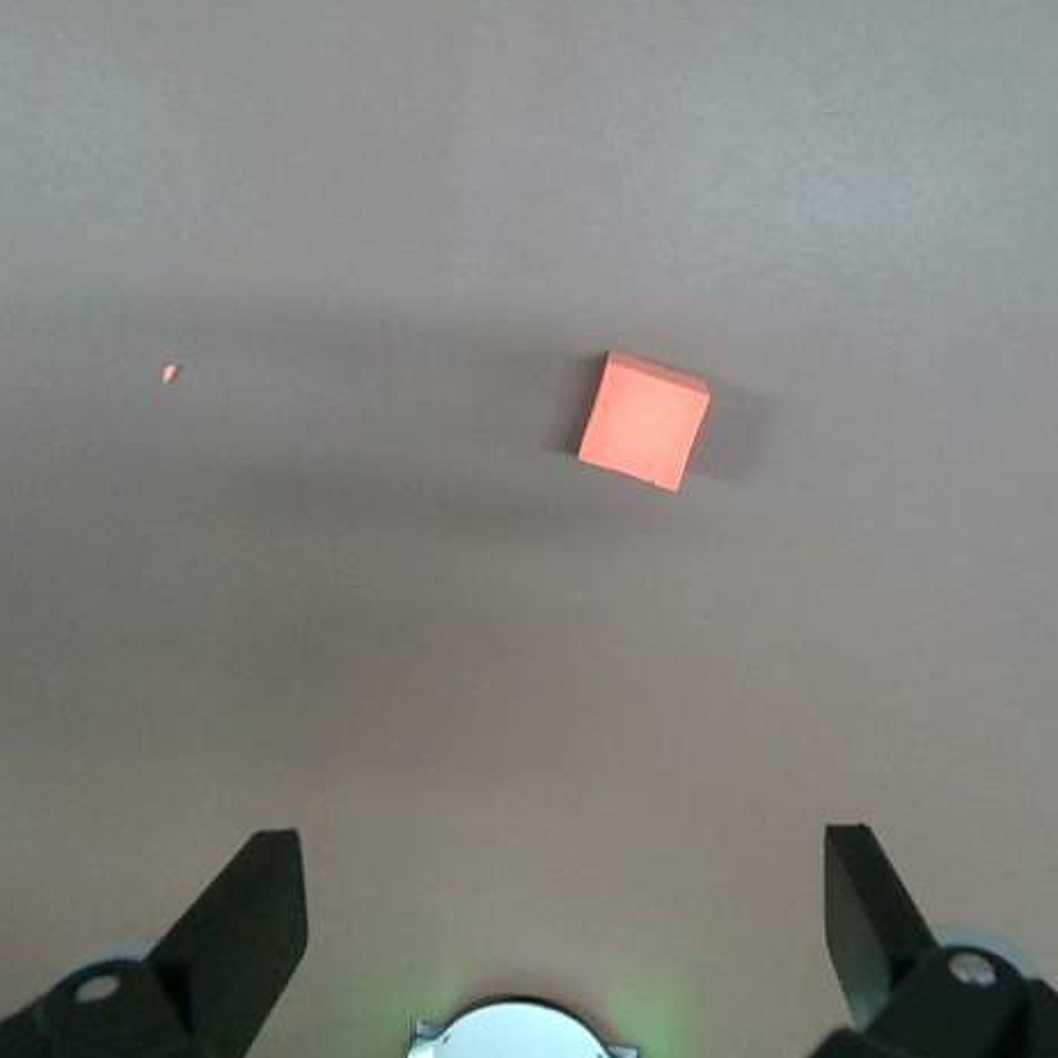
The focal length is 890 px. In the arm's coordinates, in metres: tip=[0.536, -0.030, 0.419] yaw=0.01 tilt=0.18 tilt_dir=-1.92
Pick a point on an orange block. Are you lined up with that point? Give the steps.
Orange block: at (646, 420)
Where the gripper would land: (638, 443)
Gap right in the image ≈ 0.005 m
Gap up in the image ≈ 0.014 m
Image right, in the arm's axes = (cos(yaw), sin(yaw)) = (cos(0.01), sin(0.01)) = (1.000, 0.010)
Image up, in the arm's axes = (-sin(yaw), cos(yaw)) = (-0.010, 1.000)
Move = gap right × image right + gap up × image up = 0.005 × (1.000, 0.010) + 0.014 × (-0.010, 1.000) = (0.005, 0.014) m
Goal = tip + move = (0.536, -0.030) + (0.005, 0.014) = (0.541, -0.016) m
Length of the move = √(0.005² + 0.014²) = 0.015 m
Lined up (within 0.02 m)? 0.015 < 0.02, so yes
